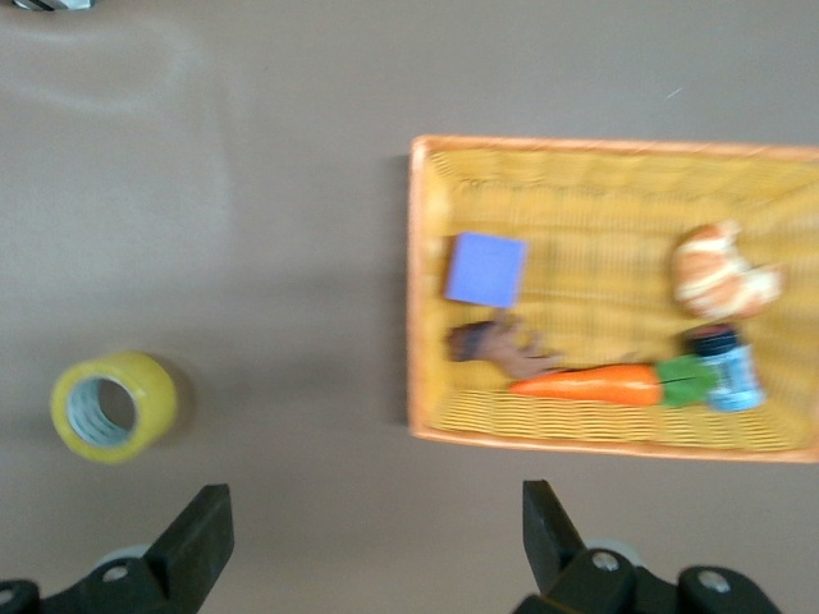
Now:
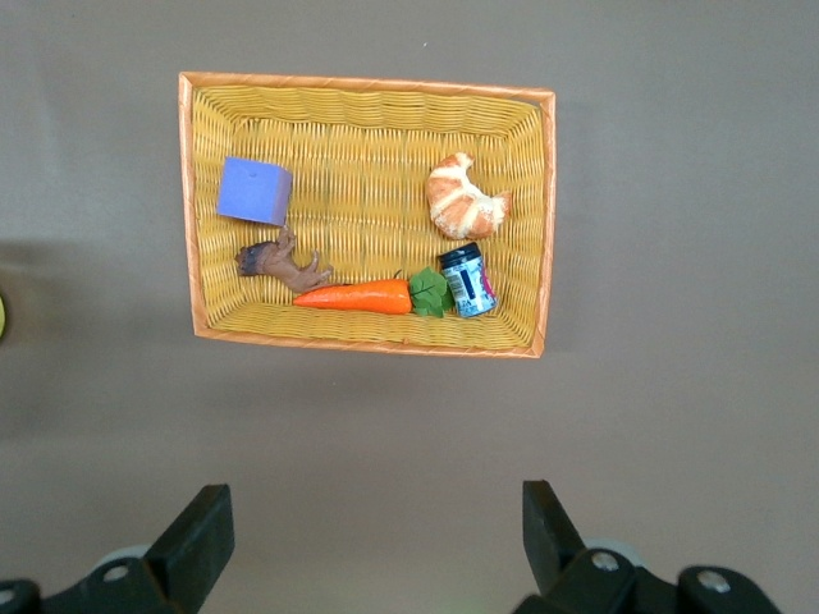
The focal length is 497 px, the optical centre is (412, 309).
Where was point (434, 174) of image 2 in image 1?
[692, 248]
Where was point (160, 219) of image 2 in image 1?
[352, 293]
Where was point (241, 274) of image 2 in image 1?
[453, 359]
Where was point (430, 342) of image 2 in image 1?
[683, 442]
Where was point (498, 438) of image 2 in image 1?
[736, 543]
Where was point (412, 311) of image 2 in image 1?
[652, 402]
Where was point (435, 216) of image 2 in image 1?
[694, 296]
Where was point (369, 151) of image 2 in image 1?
[603, 217]
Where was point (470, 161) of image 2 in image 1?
[735, 232]
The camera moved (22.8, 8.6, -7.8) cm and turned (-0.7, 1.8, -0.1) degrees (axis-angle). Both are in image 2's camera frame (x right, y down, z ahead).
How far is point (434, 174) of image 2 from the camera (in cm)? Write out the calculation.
In image 1: (692, 248)
Lens distortion: small
Without the rotation = (692, 248) rotated by (0.7, -1.8, 0.1) degrees = (672, 243)
Disparity in x = 672 - 434 = 238 px
Pixels from centre = 672 - 412 = 260 px
Depth = (focal length * move right - pixels from centre * move ahead) / disparity = (497 * 22.8 - 260 * (-7.8)) / 238 = (11331.6 - (-2028)) / 238 = 13359.6 / 238 = 56.1 cm
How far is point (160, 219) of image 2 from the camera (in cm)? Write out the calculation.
In image 1: (352, 293)
Lens distortion: small
Without the rotation = (352, 293) rotated by (0.7, -1.8, 0.1) degrees = (336, 287)
Disparity in x = 336 - 160 = 176 px
Pixels from centre = 336 - 412 = -76 px
Depth = (focal length * move right - pixels from centre * move ahead) / disparity = (497 * 22.8 - (-76) * (-7.8)) / 176 = (11331.6 - 592.8) / 176 = 10738.8 / 176 = 61.0 cm
